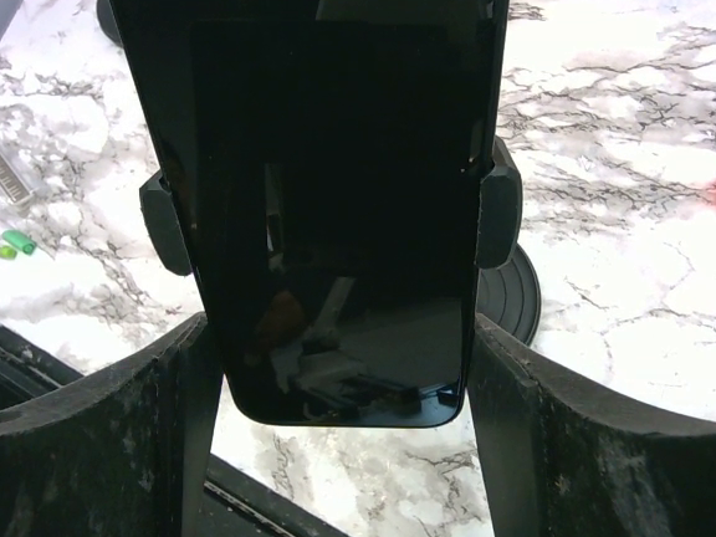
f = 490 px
Q: For this image, is the spot at column 192, row 296 less than 89cm away from the camera? Return JSON.
A: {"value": true}
Q: What's the range from the camera to the spot at column 671, row 455? In cm, please. Return JSON.
A: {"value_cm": 4.9}
Q: What depth would a depth sensor at the camera report for the spot at column 373, row 9? In cm, please. Return JSON.
A: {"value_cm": 8.3}
Q: Which is further into the scene, the spot at column 362, row 471 or the spot at column 52, row 398? Return JSON.
A: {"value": "spot at column 362, row 471"}
